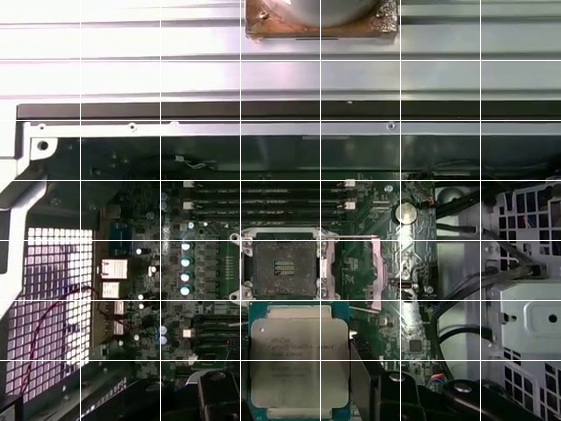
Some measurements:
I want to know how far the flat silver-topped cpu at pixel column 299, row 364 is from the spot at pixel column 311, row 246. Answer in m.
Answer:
Approximately 0.178 m
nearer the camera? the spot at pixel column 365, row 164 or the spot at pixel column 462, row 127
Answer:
The spot at pixel column 462, row 127
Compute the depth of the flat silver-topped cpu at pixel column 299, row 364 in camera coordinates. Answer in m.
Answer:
Approximately 0.149 m
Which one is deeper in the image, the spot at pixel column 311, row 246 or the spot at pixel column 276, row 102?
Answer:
The spot at pixel column 311, row 246
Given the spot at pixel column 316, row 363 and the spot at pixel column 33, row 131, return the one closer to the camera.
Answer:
The spot at pixel column 316, row 363
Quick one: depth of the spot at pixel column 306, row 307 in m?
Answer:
Approximately 0.157 m
